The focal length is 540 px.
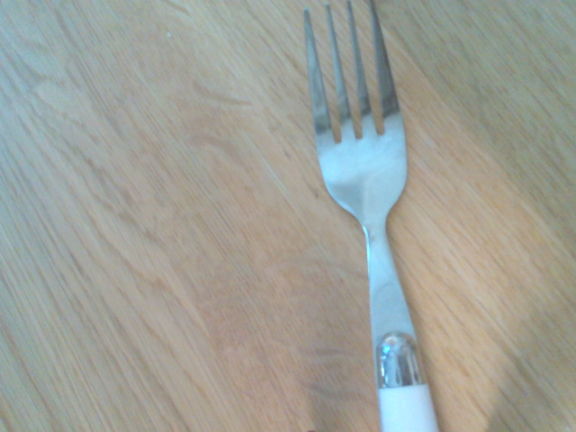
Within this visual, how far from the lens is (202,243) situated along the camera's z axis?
0.17 metres

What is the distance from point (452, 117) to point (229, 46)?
79 mm

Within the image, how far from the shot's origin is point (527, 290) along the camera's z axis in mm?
153

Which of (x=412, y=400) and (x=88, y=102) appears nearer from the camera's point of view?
(x=412, y=400)

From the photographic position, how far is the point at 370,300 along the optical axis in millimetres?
154

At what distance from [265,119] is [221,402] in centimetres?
9.0

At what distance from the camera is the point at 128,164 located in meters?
0.19

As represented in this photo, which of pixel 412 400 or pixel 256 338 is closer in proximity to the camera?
pixel 412 400

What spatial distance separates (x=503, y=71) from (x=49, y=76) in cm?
15.6

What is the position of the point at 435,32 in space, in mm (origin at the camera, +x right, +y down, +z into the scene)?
(47, -57, 176)

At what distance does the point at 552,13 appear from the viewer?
17.0 centimetres

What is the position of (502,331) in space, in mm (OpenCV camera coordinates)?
(59, 33, 152)

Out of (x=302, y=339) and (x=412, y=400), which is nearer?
(x=412, y=400)

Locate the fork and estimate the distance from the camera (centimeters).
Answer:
(364, 171), 16.7 centimeters

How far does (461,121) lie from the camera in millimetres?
168

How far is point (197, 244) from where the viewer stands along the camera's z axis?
0.17 meters

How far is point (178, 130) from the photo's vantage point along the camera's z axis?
185mm

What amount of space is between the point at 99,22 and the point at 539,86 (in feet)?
0.50
